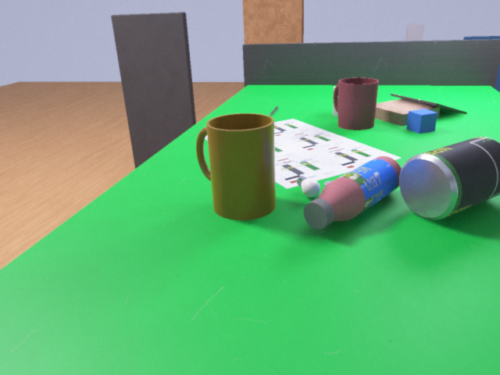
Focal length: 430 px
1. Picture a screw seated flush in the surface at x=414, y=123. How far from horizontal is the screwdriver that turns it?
0 degrees
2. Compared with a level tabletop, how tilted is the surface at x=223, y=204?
90 degrees
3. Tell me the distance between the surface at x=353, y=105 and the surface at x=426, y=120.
0.130 meters
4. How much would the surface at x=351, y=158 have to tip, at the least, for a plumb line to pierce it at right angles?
0 degrees
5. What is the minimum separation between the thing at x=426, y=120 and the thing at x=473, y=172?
0.235 meters
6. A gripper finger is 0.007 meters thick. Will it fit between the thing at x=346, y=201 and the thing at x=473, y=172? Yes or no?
yes
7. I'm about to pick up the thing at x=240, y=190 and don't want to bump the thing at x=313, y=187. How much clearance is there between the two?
0.037 meters
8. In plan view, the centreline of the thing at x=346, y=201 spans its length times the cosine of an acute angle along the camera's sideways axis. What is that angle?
46 degrees
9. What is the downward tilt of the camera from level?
24 degrees
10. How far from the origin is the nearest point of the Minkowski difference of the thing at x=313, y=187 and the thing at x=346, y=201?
0.027 meters
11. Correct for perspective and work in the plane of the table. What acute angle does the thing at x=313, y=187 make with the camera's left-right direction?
70 degrees
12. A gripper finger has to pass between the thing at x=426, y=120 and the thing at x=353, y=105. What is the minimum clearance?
0.059 meters
